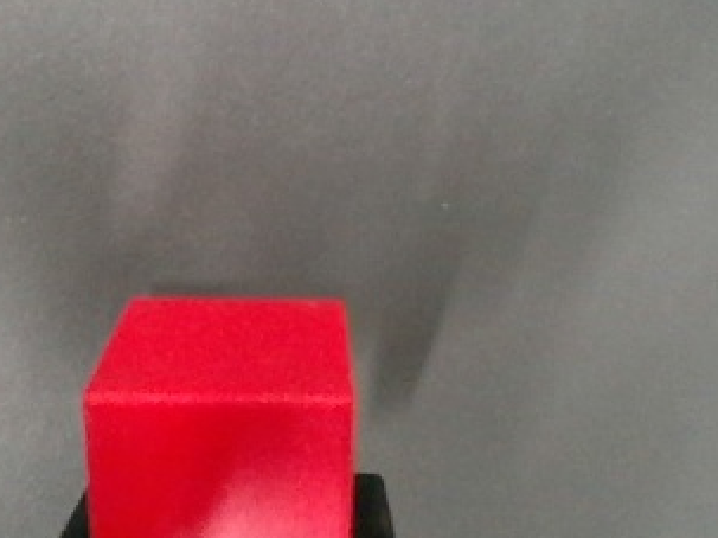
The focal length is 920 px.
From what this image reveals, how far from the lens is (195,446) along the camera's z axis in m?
0.122

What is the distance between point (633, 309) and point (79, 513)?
0.117 metres

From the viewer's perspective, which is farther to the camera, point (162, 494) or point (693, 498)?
point (693, 498)

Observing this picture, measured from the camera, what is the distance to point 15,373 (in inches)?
6.37

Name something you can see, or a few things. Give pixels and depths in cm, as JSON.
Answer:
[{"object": "red cube", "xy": [219, 458], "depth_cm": 12.3}]

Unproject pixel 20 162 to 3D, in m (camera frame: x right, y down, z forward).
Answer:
(-0.058, -0.018, 0.152)

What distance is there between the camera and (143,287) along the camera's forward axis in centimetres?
16.4

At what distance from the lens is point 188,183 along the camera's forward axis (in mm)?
161

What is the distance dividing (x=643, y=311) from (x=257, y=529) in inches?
4.09

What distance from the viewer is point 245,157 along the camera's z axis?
163 mm

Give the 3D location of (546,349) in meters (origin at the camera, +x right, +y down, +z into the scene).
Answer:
(0.038, 0.016, 0.192)

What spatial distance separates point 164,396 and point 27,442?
6.0 cm

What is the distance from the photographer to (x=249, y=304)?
156 mm

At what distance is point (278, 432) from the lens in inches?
4.85

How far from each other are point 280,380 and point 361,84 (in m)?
0.063

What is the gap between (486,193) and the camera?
0.178 metres

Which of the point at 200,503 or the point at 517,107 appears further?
the point at 517,107
